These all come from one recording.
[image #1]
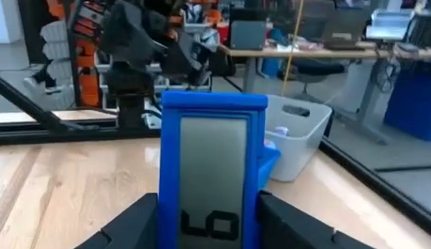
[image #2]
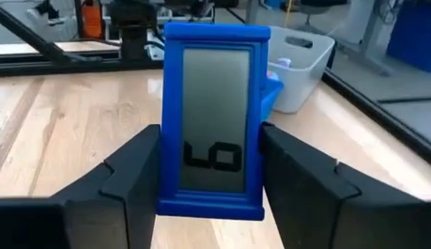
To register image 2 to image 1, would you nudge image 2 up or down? down
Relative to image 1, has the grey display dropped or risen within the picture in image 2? risen
